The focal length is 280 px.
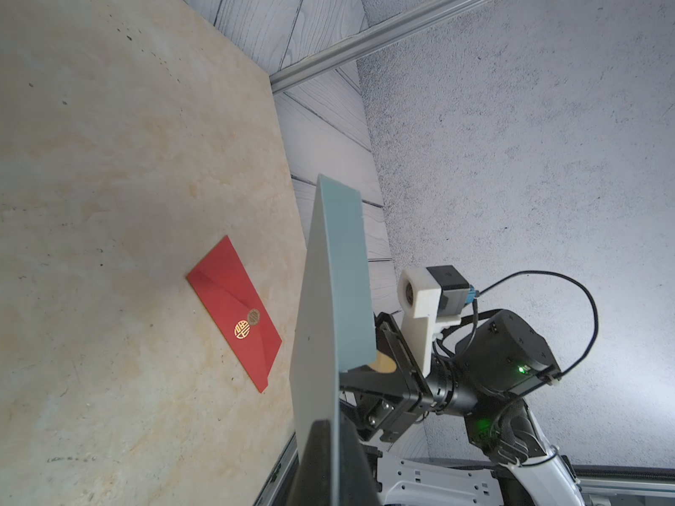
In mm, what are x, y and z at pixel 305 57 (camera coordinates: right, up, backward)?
(-77, 427, -683)

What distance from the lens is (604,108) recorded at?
0.60 meters

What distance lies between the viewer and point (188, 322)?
1.113ft

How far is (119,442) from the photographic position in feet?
0.79

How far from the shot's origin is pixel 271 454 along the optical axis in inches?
17.87

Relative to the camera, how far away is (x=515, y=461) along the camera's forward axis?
276 millimetres

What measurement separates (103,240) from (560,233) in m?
0.81

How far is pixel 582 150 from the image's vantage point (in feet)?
2.04

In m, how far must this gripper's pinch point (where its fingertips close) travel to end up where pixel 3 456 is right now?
0.25

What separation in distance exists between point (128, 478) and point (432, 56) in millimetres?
860

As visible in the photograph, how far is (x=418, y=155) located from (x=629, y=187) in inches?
16.28

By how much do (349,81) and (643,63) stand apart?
22.17 inches

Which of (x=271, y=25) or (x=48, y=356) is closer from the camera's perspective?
(x=48, y=356)

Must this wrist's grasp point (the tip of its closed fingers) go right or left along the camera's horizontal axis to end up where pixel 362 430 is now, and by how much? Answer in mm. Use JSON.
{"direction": "right", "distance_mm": 25}

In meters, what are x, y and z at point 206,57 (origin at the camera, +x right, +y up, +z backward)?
(-0.217, 0.299, -0.472)

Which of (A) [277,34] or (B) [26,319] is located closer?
(B) [26,319]

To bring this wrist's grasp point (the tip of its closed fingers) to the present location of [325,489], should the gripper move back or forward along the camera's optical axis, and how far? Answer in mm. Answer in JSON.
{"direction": "back", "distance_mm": 33}

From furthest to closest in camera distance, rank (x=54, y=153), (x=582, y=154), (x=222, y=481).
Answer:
(x=582, y=154) → (x=222, y=481) → (x=54, y=153)

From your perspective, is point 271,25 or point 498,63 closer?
point 271,25

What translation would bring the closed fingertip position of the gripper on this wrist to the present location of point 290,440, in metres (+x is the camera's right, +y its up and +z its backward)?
(-0.086, -0.280, -0.427)

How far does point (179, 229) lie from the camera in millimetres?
352

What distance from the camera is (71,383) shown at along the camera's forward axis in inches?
8.47

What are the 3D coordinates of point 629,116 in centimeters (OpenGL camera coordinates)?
(56.6, 25.0, -59.4)

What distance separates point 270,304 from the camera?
0.54 metres

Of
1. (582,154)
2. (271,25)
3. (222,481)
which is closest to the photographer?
(222,481)

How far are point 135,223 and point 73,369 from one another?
0.14 meters

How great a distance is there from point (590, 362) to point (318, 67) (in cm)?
88.4
